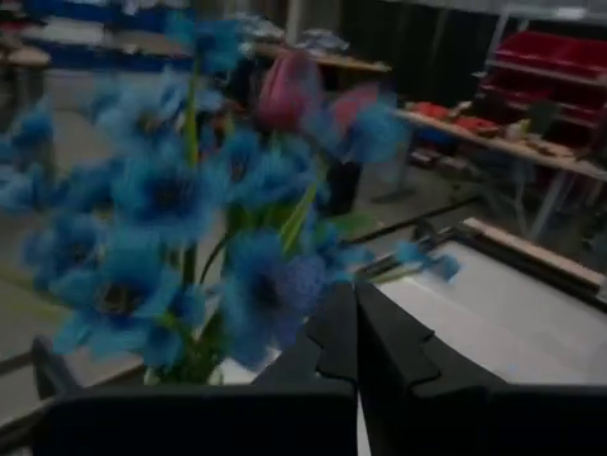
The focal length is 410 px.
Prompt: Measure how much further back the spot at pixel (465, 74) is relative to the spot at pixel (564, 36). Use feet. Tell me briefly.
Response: Around 1.9 feet deeper.

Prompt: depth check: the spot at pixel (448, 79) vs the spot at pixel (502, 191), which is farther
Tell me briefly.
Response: The spot at pixel (448, 79) is the more distant one.

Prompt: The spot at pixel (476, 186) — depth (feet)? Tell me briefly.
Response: Somewhere near 13.3 feet.

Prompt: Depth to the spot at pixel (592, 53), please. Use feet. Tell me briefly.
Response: It's about 11.4 feet away.

